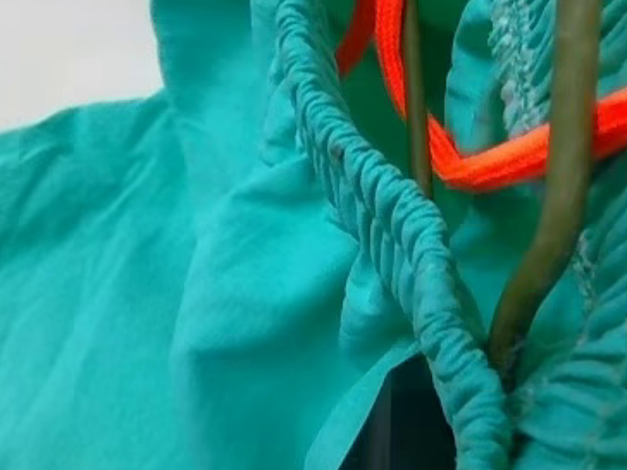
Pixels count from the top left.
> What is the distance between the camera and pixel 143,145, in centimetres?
24.2 centimetres
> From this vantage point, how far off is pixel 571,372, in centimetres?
5.7 centimetres
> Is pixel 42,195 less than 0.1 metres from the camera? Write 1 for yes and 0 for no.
0
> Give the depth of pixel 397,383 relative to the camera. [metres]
0.067 metres
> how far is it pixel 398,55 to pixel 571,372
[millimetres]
77 millimetres
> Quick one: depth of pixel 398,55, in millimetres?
120 millimetres
